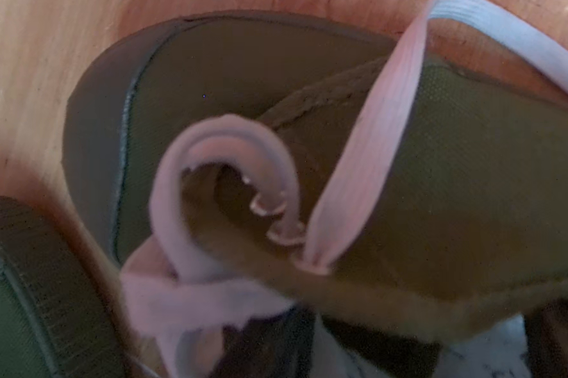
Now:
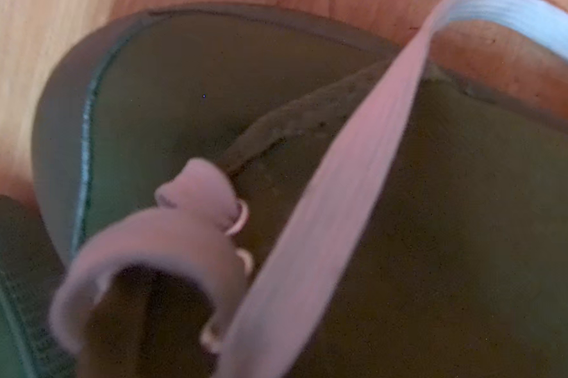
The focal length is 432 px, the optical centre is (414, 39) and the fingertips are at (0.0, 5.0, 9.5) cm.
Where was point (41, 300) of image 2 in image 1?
[54, 287]
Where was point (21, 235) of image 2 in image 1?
[29, 230]
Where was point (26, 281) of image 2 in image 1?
[37, 272]
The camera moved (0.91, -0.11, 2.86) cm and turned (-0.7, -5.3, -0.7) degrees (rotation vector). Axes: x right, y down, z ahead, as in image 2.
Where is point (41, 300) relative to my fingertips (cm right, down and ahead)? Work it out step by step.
Match in image 1: (54, 287)
Lens distortion: small
Without the rotation = (54, 287) rotated by (0.7, 5.3, 0.7) degrees = (116, 260)
Parallax in x = 116 − 41 = 75 px
Pixels from centre = 116 − 414 = -298 px
Depth = (focal length × move right − pixels from centre × move ahead) ÷ parallax = (432 × 0.91 − (-298) × 2.86) ÷ 75 = (393.12 − (-852.28)) ÷ 75 = 1245.4 ÷ 75 = 16.6 cm
Right of the camera ≈ -14.4 cm
Down from the camera ≈ 9.5 cm
From the fingertips = (right, down, depth) − fingertips = (-14.4, 9.5, 16.6) − (0.0, 5.0, 9.5) = (-14.4, 4.5, 7.1) cm
Would closing now pinch that exact spot? no
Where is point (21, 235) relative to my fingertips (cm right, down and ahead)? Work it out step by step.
Match in image 1: (29, 230)
Lens distortion: small
Without the rotation = (29, 230) rotated by (0.7, 5.3, 0.7) degrees = (95, 206)
Parallax in x = 95 − 21 = 74 px
Pixels from centre = 95 − 414 = -319 px
Depth = (focal length × move right − pixels from centre × move ahead) ÷ parallax = (432 × 0.91 − (-319) × 2.86) ÷ 74 = (393.12 − (-912.34)) ÷ 74 = 1305.46 ÷ 74 = 17.6 cm
Right of the camera ≈ -16.1 cm
Down from the camera ≈ 7.5 cm
From the fingertips = (right, down, depth) − fingertips = (-16.1, 7.5, 17.6) − (0.0, 5.0, 9.5) = (-16.1, 2.5, 8.1) cm
Would closing now pinch that exact spot? no
